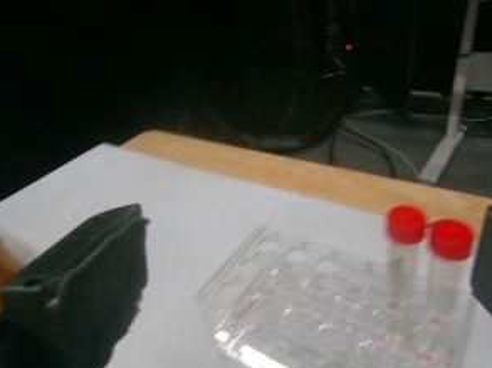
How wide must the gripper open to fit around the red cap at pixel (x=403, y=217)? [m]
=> Roughly 0.019m
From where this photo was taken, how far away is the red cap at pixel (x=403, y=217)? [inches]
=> Roughly 7.4in
